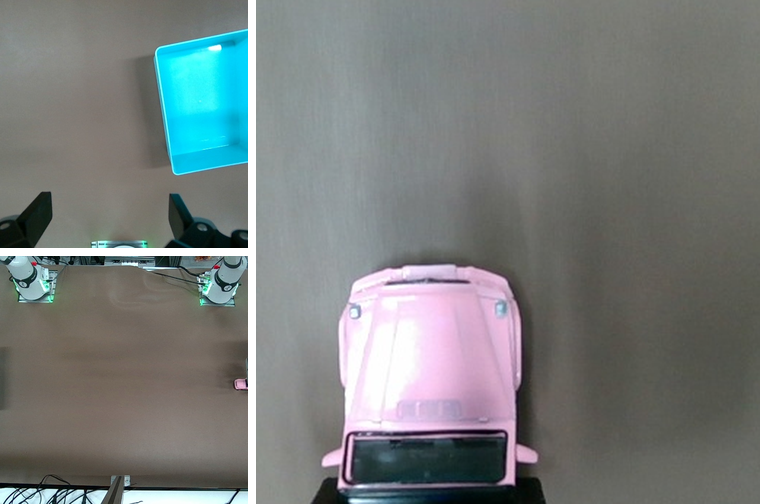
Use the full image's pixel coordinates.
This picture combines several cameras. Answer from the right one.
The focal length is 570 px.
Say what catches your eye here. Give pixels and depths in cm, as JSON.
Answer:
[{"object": "pink hood", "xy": [429, 360], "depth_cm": 14.1}]

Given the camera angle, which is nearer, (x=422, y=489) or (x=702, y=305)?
(x=422, y=489)

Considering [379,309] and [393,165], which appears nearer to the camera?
[379,309]

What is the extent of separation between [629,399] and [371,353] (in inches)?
3.18

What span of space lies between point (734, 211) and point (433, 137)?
91 millimetres

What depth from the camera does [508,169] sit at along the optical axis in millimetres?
167

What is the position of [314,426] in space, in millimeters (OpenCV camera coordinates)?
(-59, 53, 166)

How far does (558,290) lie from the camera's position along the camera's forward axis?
0.557 feet

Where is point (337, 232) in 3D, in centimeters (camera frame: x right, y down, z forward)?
(-5.0, -0.6, 16.4)

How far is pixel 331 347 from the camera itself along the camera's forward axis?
0.166m

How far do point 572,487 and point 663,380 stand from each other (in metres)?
0.043

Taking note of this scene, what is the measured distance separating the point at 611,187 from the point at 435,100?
5.7cm

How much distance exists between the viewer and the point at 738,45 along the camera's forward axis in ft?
0.561

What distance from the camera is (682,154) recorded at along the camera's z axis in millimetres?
171

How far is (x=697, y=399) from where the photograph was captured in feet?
0.571

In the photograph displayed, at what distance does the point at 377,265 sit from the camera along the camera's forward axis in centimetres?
16.5

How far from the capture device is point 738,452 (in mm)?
175
